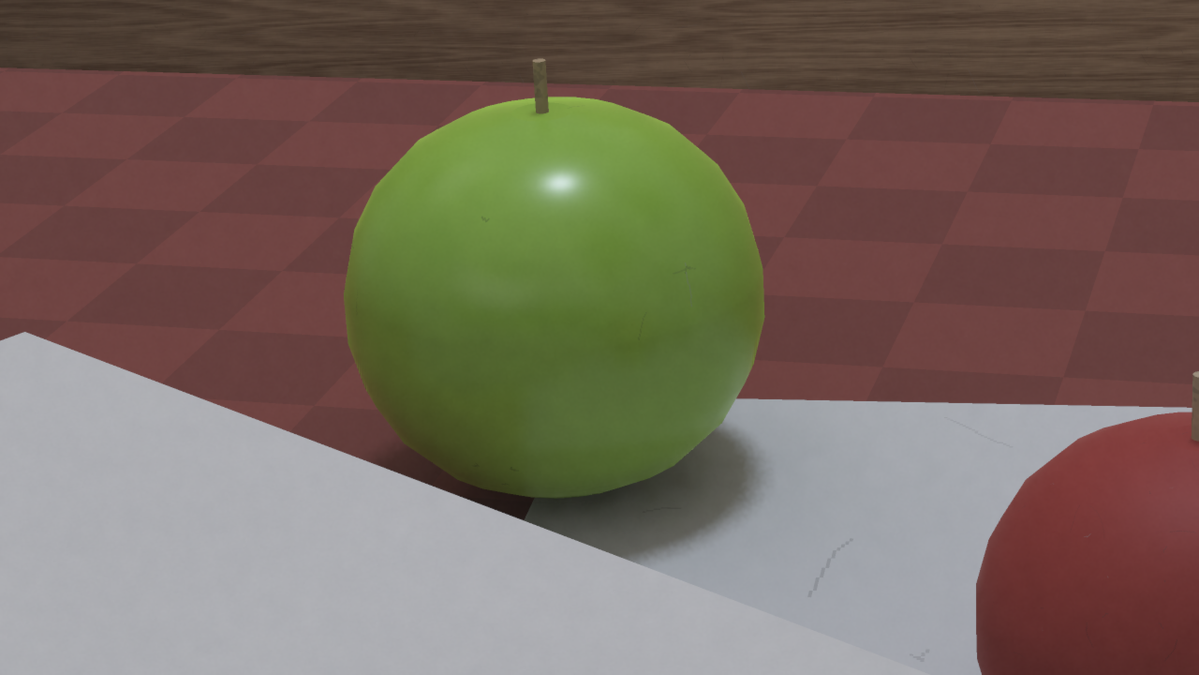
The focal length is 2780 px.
greater camera distance (the spot at (x=552, y=526), the spot at (x=1181, y=549)) - the spot at (x=552, y=526)
front-most of the spot at (x=20, y=459), the spot at (x=398, y=331) - the spot at (x=20, y=459)
the spot at (x=552, y=526) distance from the spot at (x=1181, y=549) - 17.0 centimetres
distance camera to the spot at (x=820, y=570) - 51.4 centimetres
the spot at (x=237, y=435) camera range - 45.4 centimetres
